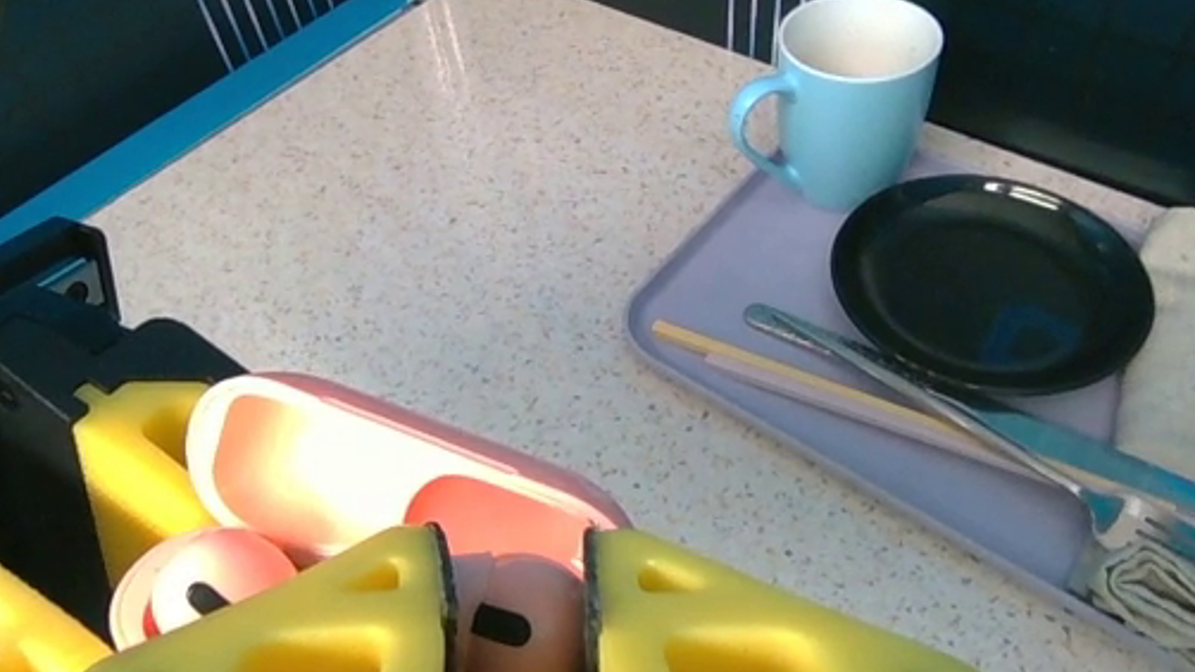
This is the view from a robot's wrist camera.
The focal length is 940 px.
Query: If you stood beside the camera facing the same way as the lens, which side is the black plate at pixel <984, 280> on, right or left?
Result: Right
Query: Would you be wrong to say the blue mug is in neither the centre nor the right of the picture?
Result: Yes
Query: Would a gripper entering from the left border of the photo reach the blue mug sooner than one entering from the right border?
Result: No
